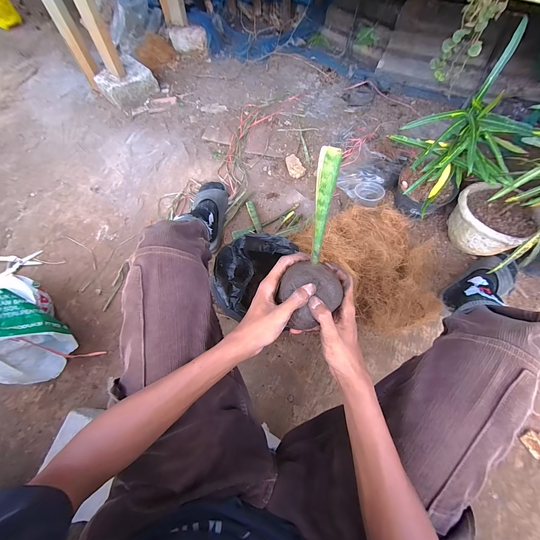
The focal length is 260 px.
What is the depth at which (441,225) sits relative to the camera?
33.86 inches

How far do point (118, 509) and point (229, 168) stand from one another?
966mm

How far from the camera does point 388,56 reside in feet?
3.415

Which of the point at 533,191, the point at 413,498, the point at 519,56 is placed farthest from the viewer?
the point at 519,56

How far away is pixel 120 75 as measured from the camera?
105.1cm

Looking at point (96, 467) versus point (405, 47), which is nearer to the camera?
point (96, 467)

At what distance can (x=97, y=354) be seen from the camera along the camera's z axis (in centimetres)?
75.1

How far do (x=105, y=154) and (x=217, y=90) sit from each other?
1.808 ft

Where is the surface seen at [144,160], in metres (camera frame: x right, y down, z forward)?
(-0.499, -0.433, 1.015)

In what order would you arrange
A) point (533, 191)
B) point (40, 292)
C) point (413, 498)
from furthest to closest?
point (40, 292), point (533, 191), point (413, 498)

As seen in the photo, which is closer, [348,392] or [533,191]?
[348,392]

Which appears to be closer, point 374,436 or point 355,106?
point 374,436

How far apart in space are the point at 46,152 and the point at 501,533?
185.2 cm

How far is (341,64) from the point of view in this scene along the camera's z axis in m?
1.147

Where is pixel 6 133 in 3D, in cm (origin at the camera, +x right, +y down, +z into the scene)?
(-108.8, -56.2, 105.5)

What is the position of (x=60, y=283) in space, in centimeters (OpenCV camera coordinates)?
(-67.2, 4.2, 82.0)

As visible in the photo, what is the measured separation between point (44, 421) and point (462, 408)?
93.2 cm

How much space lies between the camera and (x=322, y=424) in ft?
1.538

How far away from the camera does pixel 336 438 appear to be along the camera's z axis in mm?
419

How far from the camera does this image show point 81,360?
0.731 meters

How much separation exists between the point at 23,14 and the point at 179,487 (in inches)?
90.90

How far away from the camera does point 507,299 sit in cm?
76.2

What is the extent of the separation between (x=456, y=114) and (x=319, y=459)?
78.0 cm
